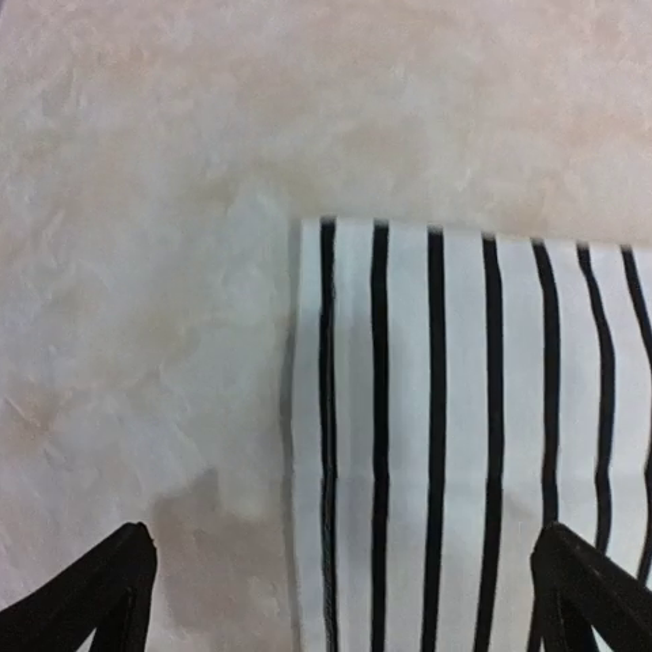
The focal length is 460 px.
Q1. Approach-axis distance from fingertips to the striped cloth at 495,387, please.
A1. 6.7 cm

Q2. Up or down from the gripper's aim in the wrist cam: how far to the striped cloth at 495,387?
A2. 0.1 cm up

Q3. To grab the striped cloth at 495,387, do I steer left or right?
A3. right

